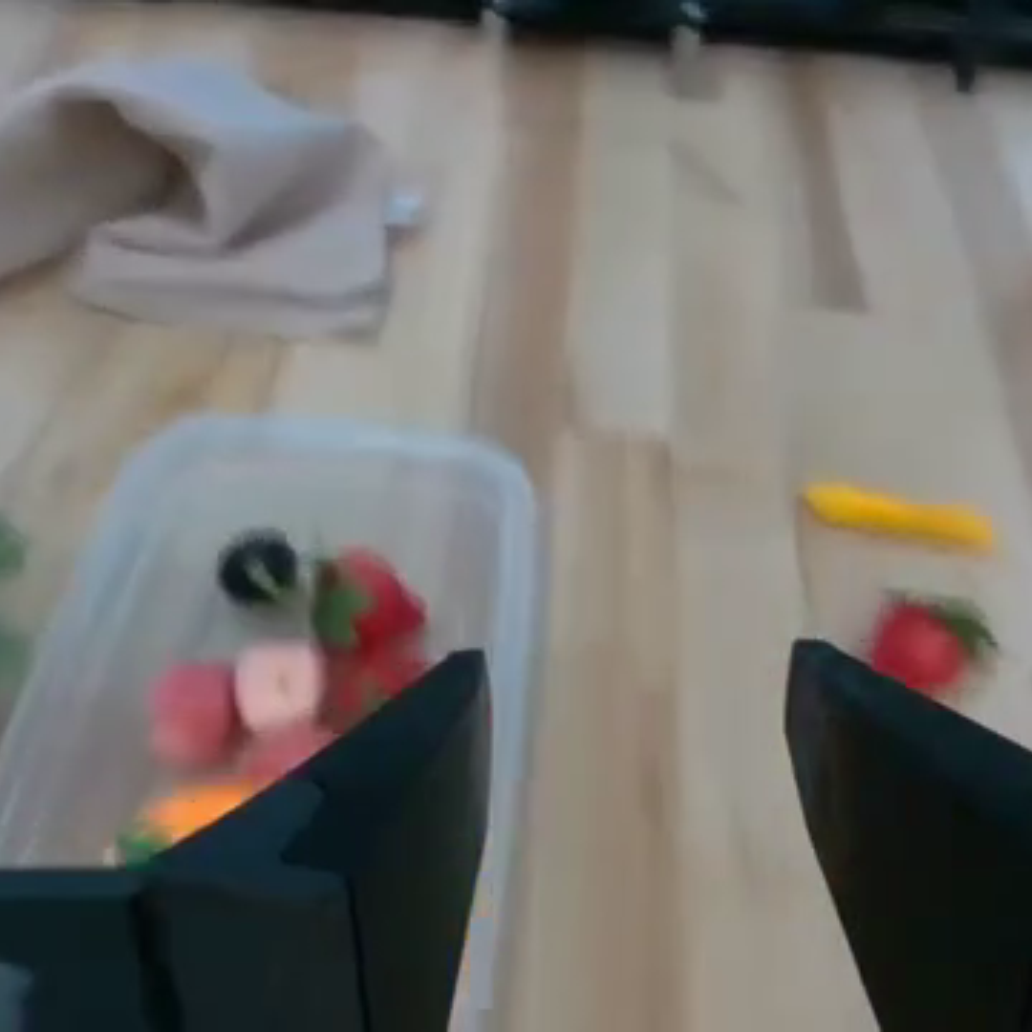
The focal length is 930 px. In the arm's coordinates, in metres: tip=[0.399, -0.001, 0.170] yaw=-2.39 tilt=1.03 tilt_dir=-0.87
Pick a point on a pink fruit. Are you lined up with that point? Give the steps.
Pink fruit: at (190, 692)
Going straight down, the gripper lands at: (542, 1010)
Offset right in the image ≈ -0.102 m
Offset up in the image ≈ 0.074 m
Image right, in the arm's axes = (cos(yaw), sin(yaw)) = (cos(-2.39), sin(-2.39)) = (-0.731, -0.683)
Image up, in the arm's axes = (-sin(yaw), cos(yaw)) = (0.683, -0.731)
Move = offset right × image right + offset up × image up = -0.102 × (-0.731, -0.683) + 0.074 × (0.683, -0.731) = (0.125, 0.016) m
Goal = tip + move = (0.399, -0.001) + (0.125, 0.016) = (0.524, 0.015) m
Length of the move = √(0.125² + 0.016²) = 0.126 m
Lined up (within 0.02 m)? 0.126 ≥ 0.02, so no
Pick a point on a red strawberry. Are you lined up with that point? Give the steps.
Red strawberry: at (930, 640)
Going straight down, the gripper lands at: (542, 1010)
Offset right in the image ≈ 0.116 m
Offset up in the image ≈ 0.097 m
Image right, in the arm's axes = (cos(yaw), sin(yaw)) = (cos(-2.39), sin(-2.39)) = (-0.731, -0.683)
Image up, in the arm's axes = (-sin(yaw), cos(yaw)) = (0.683, -0.731)
Move = offset right × image right + offset up × image up = 0.116 × (-0.731, -0.683) + 0.097 × (0.683, -0.731) = (-0.019, -0.150) m
Goal = tip + move = (0.399, -0.001) + (-0.019, -0.150) = (0.380, -0.151) m
Length of the move = √((-0.019)² + (-0.150)²) = 0.151 m
Lined up (within 0.02 m)? 0.151 ≥ 0.02, so no
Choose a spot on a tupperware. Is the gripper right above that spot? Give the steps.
Tupperware: at (419, 497)
Going straight down, the gripper lands at: (542, 1010)
Offset right in the image ≈ -0.045 m
Offset up in the image ≈ 0.167 m
Image right, in the arm's axes = (cos(yaw), sin(yaw)) = (cos(-2.39), sin(-2.39)) = (-0.731, -0.683)
Image up, in the arm's axes = (-sin(yaw), cos(yaw)) = (0.683, -0.731)
Move = offset right × image right + offset up × image up = -0.045 × (-0.731, -0.683) + 0.167 × (0.683, -0.731) = (0.147, -0.091) m
Goal = tip + move = (0.399, -0.001) + (0.147, -0.091) = (0.546, -0.092) m
Length of the move = √(0.147² + (-0.091)²) = 0.173 m
Lined up (within 0.02 m)? 0.173 ≥ 0.02, so no
